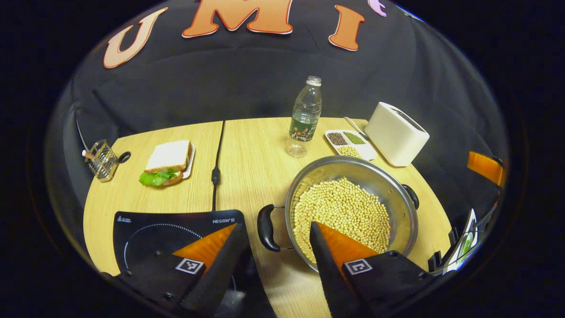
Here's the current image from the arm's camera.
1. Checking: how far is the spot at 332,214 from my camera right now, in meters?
0.314 meters.
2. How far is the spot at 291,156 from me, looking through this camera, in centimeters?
Depth: 45.8 centimeters.
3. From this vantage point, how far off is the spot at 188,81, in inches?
It's roughly 19.1 inches from the lens.
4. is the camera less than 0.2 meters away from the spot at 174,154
no
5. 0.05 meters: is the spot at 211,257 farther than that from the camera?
yes
